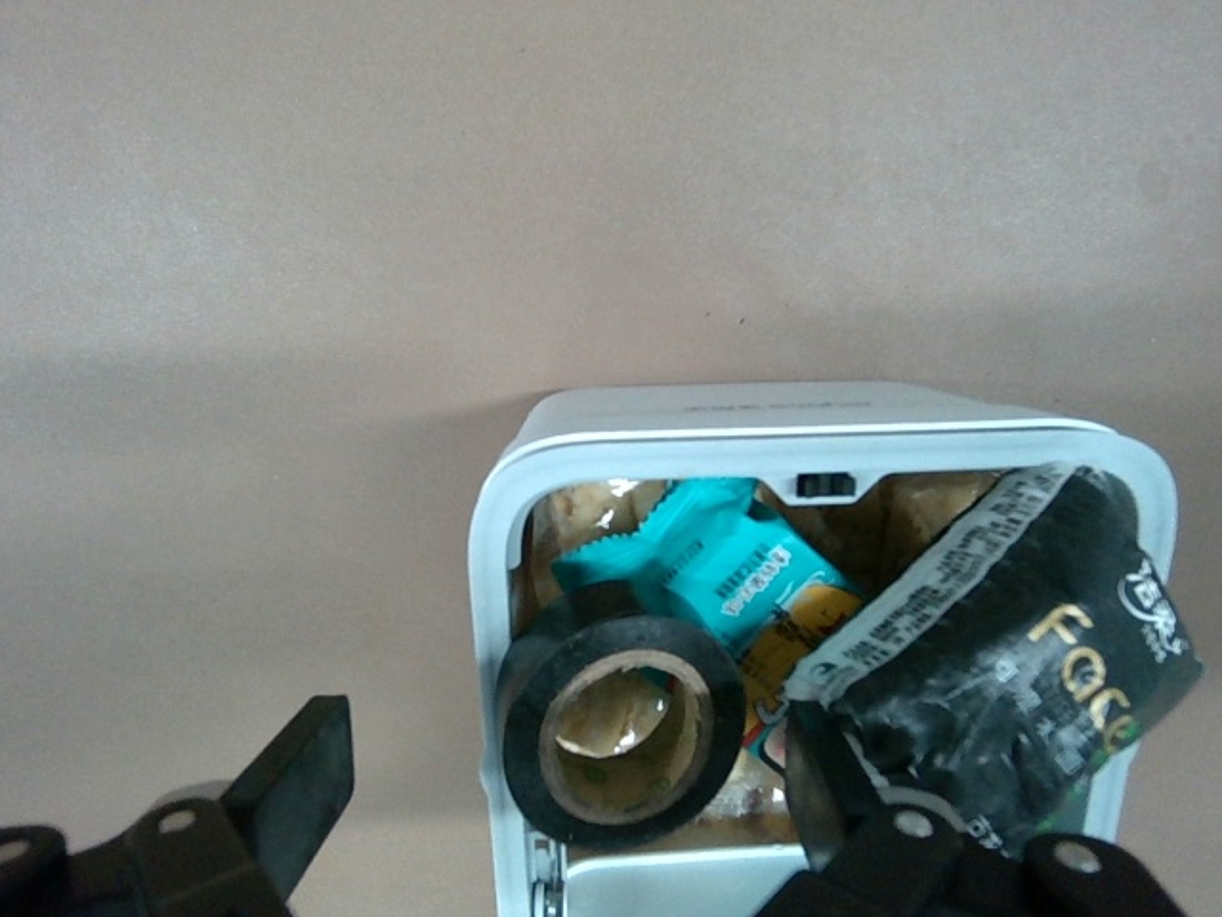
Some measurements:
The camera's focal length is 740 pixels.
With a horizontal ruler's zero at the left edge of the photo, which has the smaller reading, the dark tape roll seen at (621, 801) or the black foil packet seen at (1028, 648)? the dark tape roll
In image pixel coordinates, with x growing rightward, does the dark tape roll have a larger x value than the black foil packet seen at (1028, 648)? no
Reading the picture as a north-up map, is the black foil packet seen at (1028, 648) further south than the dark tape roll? no
